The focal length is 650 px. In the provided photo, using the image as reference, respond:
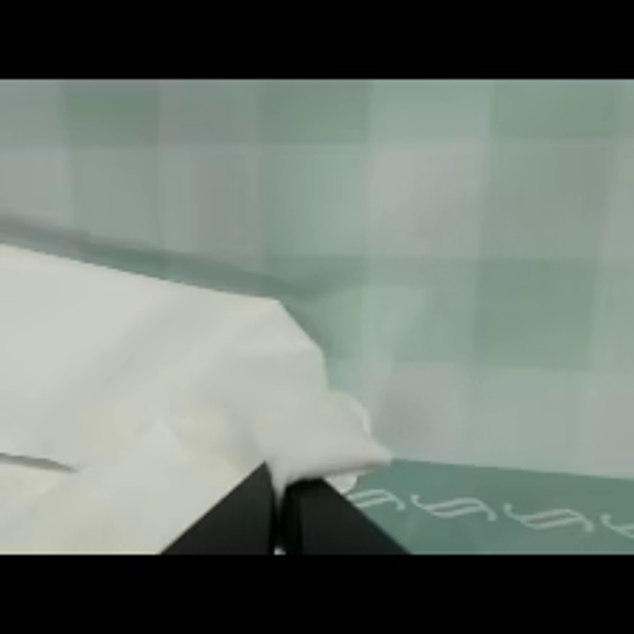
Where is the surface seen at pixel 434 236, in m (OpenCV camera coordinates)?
(0.059, -0.043, 0.240)

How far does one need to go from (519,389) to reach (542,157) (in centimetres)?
8.5

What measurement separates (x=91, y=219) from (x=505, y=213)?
0.535ft

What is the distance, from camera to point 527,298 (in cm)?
23.9

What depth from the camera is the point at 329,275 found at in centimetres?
25.4

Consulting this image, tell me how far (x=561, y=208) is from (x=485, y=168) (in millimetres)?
30

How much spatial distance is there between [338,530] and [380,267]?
0.131 m

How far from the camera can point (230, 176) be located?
0.252m

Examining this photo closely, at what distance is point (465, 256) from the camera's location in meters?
0.240

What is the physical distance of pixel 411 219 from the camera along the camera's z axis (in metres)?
0.241

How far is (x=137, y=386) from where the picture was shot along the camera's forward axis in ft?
0.869

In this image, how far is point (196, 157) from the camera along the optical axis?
25.2 cm

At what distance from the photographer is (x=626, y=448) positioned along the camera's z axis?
0.807 ft

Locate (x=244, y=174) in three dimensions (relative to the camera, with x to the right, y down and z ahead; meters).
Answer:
(-0.012, -0.069, 0.250)

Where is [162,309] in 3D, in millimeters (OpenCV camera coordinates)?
(-45, -17, 261)

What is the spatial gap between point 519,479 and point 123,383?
16.5cm

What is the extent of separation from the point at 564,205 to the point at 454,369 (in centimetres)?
7.1

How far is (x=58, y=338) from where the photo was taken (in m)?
0.271
